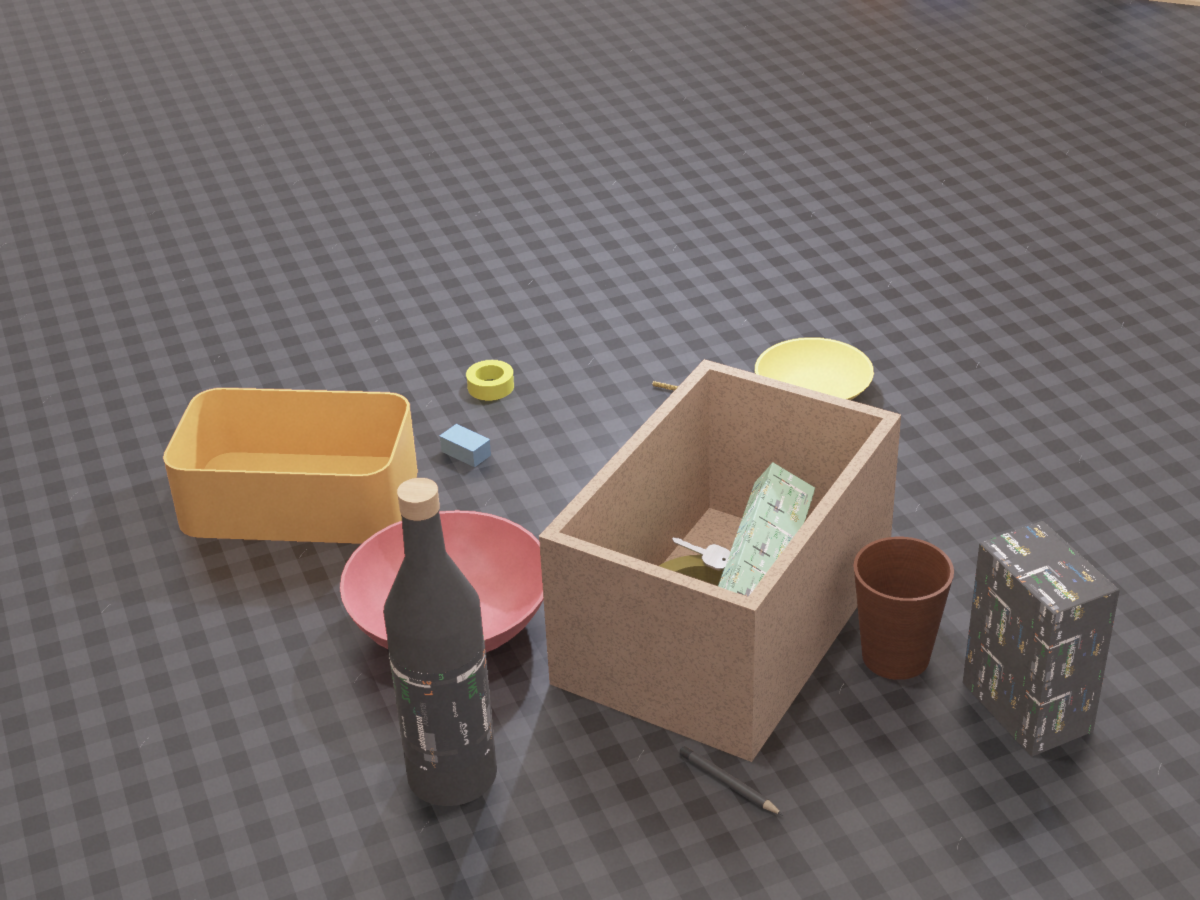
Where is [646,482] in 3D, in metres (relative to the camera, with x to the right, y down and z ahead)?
(0.042, 0.030, 1.589)

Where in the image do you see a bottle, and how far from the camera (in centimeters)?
(438, 661), 134.6 centimeters

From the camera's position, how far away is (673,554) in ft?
5.54

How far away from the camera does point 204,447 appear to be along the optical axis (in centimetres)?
182.5

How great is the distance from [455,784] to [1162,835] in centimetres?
56.9

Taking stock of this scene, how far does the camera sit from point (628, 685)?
1.50m

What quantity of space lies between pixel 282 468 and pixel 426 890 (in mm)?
592

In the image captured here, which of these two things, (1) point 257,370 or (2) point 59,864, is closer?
(2) point 59,864

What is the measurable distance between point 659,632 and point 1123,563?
1.643ft

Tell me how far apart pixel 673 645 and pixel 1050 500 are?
1.651 ft

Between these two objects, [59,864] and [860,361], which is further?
[860,361]

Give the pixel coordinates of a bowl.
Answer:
(818,366)

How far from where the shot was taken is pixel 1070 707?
144.8 centimetres

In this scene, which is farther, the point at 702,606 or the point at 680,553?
the point at 680,553

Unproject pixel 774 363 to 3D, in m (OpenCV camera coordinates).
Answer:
(0.193, -0.096, 1.927)

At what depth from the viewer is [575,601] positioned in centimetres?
147.5

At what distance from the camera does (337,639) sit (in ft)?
5.29

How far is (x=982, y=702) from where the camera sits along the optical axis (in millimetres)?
1513

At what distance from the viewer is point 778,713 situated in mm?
1499
